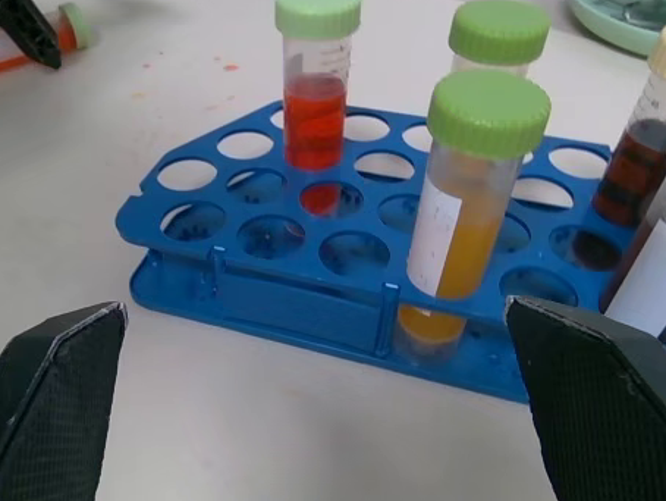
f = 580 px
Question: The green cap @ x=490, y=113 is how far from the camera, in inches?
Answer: 6.4 in.

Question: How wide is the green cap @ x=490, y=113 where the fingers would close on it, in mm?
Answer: 33 mm.

